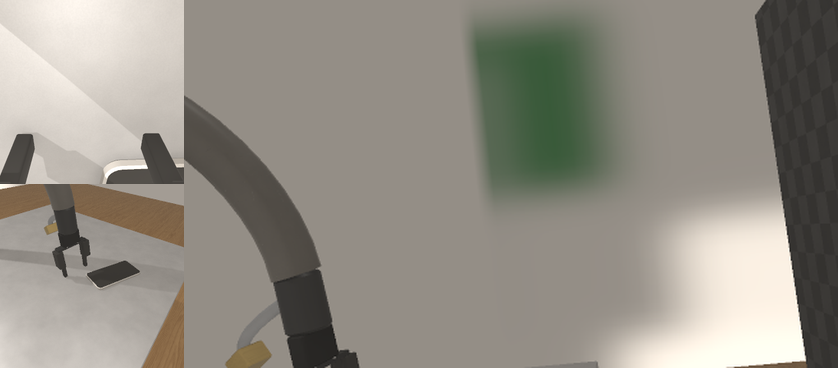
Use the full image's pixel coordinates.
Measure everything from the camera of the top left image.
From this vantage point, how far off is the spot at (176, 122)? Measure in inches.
5.5in
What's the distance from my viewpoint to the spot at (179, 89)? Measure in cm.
12.6cm
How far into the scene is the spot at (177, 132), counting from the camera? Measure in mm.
146mm
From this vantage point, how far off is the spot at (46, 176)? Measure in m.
0.148m
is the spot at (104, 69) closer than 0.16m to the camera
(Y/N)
Y
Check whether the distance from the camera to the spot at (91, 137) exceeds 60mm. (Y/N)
Y
